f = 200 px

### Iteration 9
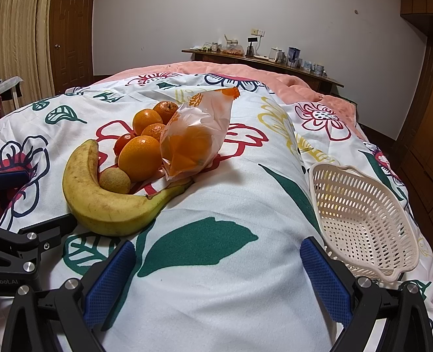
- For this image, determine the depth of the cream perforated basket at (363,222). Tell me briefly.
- Looks like 10.1 in.
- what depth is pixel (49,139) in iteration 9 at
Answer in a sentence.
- Its depth is about 6.5 in.

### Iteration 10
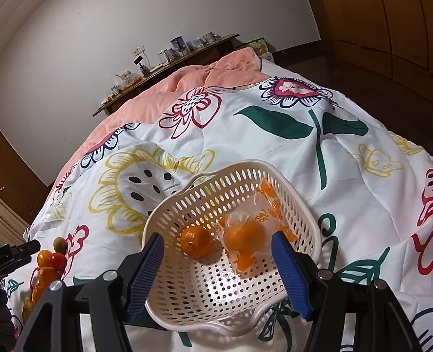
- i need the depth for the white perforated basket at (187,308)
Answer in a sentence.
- It's about 7.1 in away.
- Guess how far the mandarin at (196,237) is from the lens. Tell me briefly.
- 9.2 in from the camera.
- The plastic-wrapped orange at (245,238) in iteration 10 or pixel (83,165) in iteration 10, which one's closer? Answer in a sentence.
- It looks like the plastic-wrapped orange at (245,238) in iteration 10 is nearer.
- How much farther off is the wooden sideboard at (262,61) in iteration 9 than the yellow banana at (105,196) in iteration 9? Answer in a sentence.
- It's 75.4 in deeper.
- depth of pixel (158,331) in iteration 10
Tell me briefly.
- About 5.3 in from the camera.
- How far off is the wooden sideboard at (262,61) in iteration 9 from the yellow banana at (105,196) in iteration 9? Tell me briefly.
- About 95.1 in.
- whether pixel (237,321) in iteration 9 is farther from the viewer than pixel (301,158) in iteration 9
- Nope
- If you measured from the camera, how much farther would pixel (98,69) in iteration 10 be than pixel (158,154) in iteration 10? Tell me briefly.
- 70.5 in more distance.
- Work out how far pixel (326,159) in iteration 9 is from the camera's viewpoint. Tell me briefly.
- 13.7 in.
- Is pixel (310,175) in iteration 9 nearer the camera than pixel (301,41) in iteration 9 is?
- Yep
